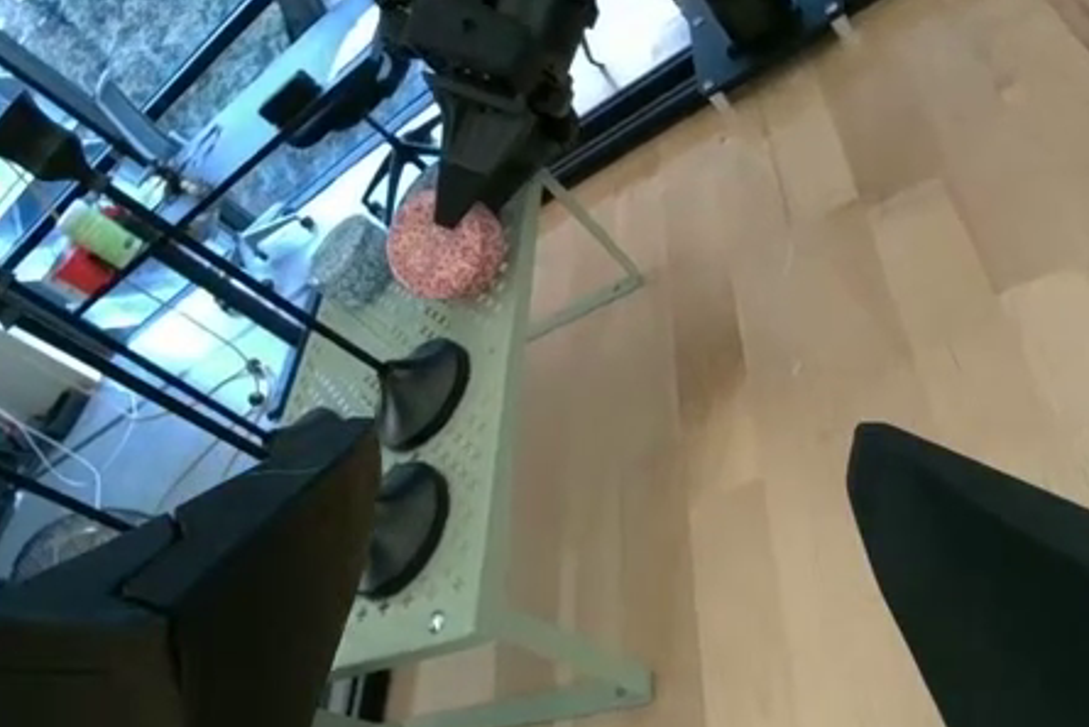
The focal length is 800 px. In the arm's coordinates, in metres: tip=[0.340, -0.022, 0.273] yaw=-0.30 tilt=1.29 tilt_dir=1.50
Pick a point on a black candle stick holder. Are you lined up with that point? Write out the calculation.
Black candle stick holder: pixel (424, 380)
Going straight down, the gripper lands: below the image
Gap right in the image ≈ -0.192 m
Gap up in the image ≈ 0.231 m
Image right, in the arm's axes = (cos(yaw), sin(yaw)) = (cos(-0.30), sin(-0.30)) = (0.955, -0.296)
Image up, in the arm's axes = (-sin(yaw), cos(yaw)) = (0.296, 0.955)
Move = gap right · image right + gap up · image up = -0.192 · (0.955, -0.296) + 0.231 · (0.296, 0.955) = (-0.115, 0.277) m
Goal = tip + move = (0.340, -0.022) + (-0.115, 0.277) = (0.225, 0.255) m
Length of the move = √((-0.115)² + 0.277²) = 0.300 m
Lined up (within 0.02 m)? 0.300 ≥ 0.02, so no
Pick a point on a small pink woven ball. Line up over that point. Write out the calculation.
Small pink woven ball: pixel (446, 260)
Going straight down, the gripper lands: below the image
Gap right in the image ≈ -0.158 m
Gap up in the image ≈ 0.285 m
Image right, in the arm's axes = (cos(yaw), sin(yaw)) = (cos(-0.30), sin(-0.30)) = (0.955, -0.296)
Image up, in the arm's axes = (-sin(yaw), cos(yaw)) = (0.296, 0.955)
Move = gap right · image right + gap up · image up = -0.158 · (0.955, -0.296) + 0.285 · (0.296, 0.955) = (-0.067, 0.319) m
Goal = tip + move = (0.340, -0.022) + (-0.067, 0.319) = (0.273, 0.297) m
Length of the move = √((-0.067)² + 0.319²) = 0.326 m
Lined up to begin with (within 0.02 m)? 0.326 ≥ 0.02, so no
